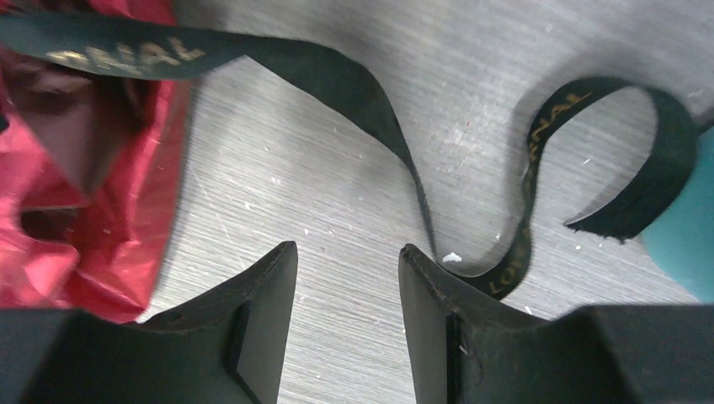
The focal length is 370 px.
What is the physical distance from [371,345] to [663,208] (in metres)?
0.18

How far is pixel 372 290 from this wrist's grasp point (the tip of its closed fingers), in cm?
8.0

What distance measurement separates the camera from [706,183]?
0.15 metres

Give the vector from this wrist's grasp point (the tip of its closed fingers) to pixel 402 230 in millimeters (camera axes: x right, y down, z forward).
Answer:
(30, -5, 49)

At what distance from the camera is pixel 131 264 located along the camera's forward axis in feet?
0.63

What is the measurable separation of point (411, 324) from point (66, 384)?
9.5 cm

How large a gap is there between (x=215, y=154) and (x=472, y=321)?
0.504 feet

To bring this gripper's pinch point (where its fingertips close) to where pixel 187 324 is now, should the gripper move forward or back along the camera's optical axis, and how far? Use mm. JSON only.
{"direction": "back", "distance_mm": 83}

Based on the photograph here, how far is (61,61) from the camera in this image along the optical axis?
100 millimetres

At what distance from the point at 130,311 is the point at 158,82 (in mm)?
151

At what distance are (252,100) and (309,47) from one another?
0.123ft

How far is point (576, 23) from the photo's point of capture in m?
0.15

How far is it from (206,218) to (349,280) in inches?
3.50

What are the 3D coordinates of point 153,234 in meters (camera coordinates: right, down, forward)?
(-0.102, 0.014, 0.186)

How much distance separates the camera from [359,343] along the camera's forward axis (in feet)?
0.80

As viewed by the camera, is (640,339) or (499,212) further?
(499,212)

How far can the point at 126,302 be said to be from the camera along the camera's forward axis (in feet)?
0.69

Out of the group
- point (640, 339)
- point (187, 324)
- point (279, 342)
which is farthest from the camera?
point (279, 342)

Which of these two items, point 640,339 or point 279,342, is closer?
point 640,339

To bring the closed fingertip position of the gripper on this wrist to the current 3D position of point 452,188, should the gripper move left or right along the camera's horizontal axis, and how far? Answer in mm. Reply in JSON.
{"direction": "right", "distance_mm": 54}

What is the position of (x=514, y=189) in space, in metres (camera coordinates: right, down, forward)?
(0.082, -0.008, 0.183)

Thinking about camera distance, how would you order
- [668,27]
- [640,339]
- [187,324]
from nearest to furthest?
[640,339], [187,324], [668,27]

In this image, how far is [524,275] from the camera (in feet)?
0.67

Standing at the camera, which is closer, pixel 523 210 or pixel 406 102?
pixel 406 102

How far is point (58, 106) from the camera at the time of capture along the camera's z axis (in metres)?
0.11

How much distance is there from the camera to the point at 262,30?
0.503ft

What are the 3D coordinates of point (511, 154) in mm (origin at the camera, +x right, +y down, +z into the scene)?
(76, -25, 174)
